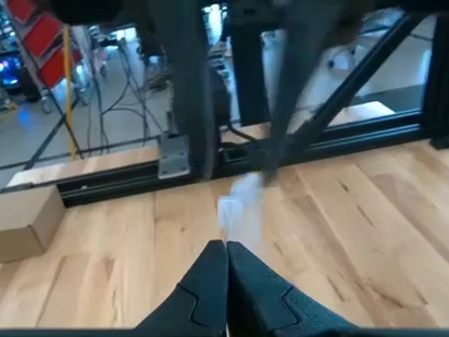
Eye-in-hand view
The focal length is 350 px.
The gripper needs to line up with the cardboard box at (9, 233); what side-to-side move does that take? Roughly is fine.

26 cm to the left

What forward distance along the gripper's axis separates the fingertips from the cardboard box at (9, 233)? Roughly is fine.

33 cm

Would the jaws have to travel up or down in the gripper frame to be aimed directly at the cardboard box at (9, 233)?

down

